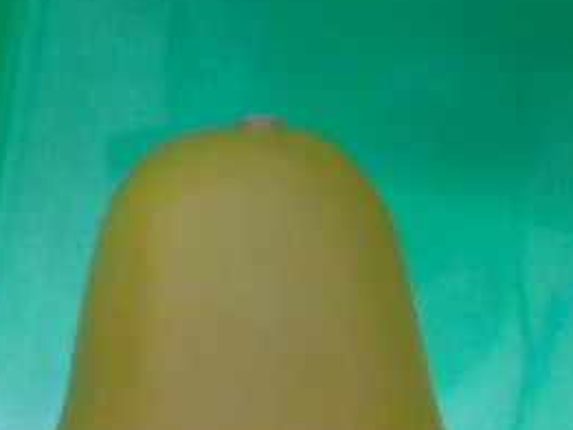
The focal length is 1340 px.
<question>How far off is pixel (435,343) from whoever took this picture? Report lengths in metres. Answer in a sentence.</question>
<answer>From the viewpoint of this photo, pixel (435,343) is 0.28 metres away.</answer>
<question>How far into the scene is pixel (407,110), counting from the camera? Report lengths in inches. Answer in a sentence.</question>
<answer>From where the picture was taken, pixel (407,110) is about 10 inches away.</answer>
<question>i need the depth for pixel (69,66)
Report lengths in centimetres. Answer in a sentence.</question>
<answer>Seen from the camera, pixel (69,66) lies at a depth of 27 centimetres.</answer>
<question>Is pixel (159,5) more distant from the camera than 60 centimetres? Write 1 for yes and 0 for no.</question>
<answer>0</answer>
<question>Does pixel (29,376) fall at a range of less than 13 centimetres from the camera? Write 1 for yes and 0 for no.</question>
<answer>0</answer>
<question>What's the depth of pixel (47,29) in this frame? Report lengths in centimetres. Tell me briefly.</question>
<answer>The range from the camera to pixel (47,29) is 27 centimetres.</answer>
